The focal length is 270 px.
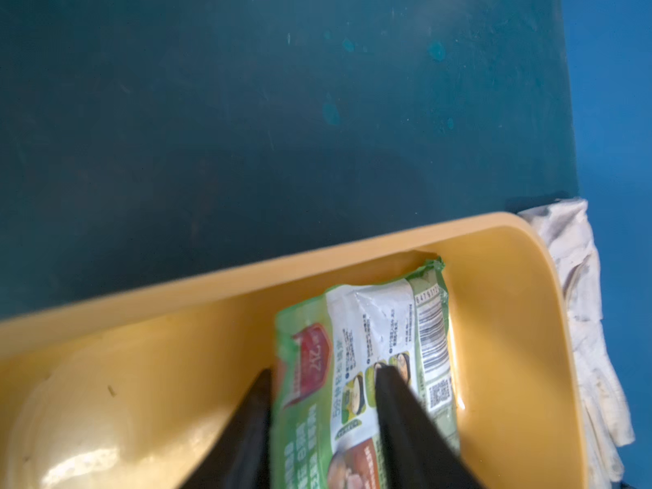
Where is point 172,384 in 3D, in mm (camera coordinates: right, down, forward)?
(-63, 53, 114)

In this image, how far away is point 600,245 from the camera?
0.309m

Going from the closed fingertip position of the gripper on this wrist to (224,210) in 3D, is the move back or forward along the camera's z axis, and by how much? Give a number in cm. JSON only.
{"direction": "forward", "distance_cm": 3.0}

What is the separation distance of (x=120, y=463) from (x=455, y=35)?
0.330 meters

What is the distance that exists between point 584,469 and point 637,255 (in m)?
0.258

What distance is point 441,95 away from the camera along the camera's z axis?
0.213 metres

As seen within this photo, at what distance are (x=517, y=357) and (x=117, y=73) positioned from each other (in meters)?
0.232

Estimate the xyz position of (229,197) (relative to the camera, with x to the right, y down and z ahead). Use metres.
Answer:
(-0.046, -0.021, 0.129)

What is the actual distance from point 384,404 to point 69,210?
5.04 inches

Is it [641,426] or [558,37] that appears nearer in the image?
[641,426]

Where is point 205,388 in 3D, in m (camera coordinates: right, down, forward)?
(-0.052, 0.057, 0.119)

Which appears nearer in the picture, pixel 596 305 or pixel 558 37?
pixel 596 305

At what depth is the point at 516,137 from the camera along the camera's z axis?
0.869ft

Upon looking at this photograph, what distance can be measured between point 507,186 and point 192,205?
0.262 meters

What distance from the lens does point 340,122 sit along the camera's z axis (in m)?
0.164

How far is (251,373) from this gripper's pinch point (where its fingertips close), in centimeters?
4.6

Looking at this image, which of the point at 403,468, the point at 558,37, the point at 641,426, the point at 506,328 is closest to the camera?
the point at 403,468

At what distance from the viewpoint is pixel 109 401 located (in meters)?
0.104

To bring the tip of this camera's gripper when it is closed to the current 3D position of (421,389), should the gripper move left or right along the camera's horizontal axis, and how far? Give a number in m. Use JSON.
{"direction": "right", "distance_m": 0.041}

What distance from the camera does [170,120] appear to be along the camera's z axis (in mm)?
119

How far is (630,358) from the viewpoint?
0.290 metres

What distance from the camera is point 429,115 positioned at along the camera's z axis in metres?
0.204

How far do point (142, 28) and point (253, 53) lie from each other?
0.162 ft

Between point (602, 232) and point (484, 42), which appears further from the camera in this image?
point (602, 232)

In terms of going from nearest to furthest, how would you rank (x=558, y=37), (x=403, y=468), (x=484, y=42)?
(x=403, y=468) → (x=484, y=42) → (x=558, y=37)

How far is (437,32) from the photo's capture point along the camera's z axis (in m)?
0.216

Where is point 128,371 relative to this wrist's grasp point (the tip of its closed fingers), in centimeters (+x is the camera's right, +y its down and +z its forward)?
(-7.6, -0.1, 1.0)
